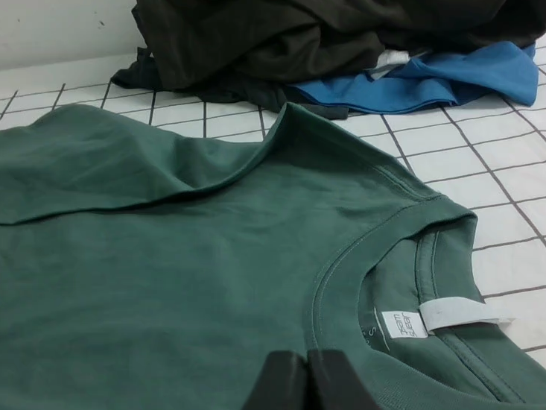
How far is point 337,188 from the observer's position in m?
0.45

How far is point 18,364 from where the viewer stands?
0.35 meters

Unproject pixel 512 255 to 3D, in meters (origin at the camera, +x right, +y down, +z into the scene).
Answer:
(0.131, 0.028, 0.367)

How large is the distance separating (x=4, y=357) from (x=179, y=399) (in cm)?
10.4

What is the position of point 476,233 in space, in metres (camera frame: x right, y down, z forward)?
(0.117, 0.017, 0.387)

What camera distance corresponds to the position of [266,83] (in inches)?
22.87

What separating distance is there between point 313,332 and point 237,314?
4.4 cm

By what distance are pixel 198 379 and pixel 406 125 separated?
27.9 cm

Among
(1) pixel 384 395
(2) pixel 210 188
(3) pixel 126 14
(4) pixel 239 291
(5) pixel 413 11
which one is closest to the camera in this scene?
(1) pixel 384 395

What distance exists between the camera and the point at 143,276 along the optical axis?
395mm

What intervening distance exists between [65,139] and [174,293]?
20.9cm

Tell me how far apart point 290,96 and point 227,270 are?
0.23m

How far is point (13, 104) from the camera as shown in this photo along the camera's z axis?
0.66m

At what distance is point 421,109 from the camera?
0.54 meters

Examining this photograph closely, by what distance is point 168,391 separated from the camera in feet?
1.03

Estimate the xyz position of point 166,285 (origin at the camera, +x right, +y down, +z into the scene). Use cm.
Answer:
(-6.1, 4.6, 38.5)

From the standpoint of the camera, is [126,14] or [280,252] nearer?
[280,252]

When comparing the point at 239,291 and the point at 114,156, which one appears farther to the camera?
the point at 114,156

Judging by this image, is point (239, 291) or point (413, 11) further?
point (413, 11)

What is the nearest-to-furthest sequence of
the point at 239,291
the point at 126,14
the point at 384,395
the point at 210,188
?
the point at 384,395
the point at 239,291
the point at 210,188
the point at 126,14

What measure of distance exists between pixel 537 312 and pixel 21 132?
443 millimetres

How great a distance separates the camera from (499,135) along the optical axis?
485mm

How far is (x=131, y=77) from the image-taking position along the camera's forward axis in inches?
25.88
